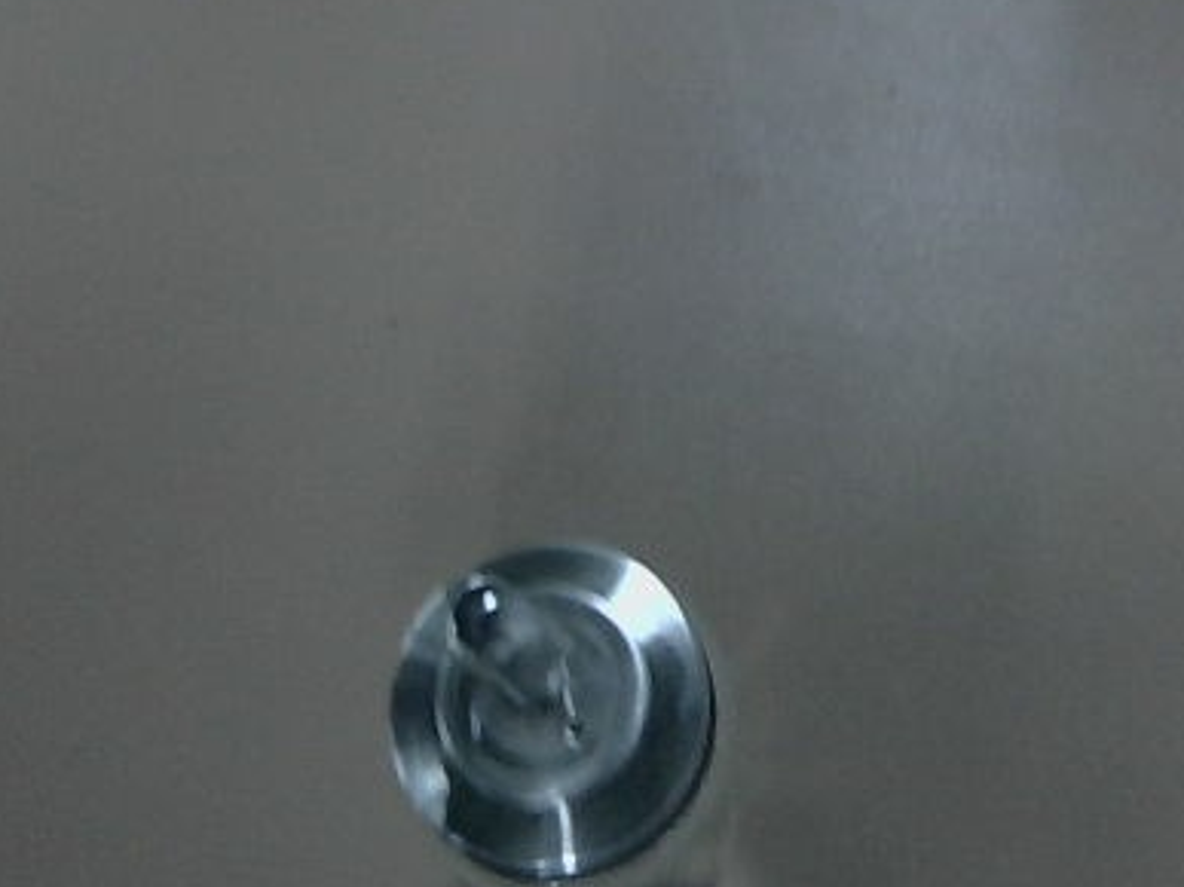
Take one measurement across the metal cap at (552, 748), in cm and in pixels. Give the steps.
Real size ≈ 5.1 cm
Opposite edges: (552, 545), (552, 879)
Apparent size = 879 − 545 = 334 px
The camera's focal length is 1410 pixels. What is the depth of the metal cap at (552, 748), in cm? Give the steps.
Depth = focal length × real size / apparent size = 1410 × 5.1 / 334 = 21.5 cm
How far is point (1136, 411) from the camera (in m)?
0.41
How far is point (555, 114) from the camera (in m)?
0.46
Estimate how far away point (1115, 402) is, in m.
0.41
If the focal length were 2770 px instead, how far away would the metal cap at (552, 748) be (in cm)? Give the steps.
Depth = focal length × real size / apparent size = 2770 × 5.1 / 334 = 42.3 cm
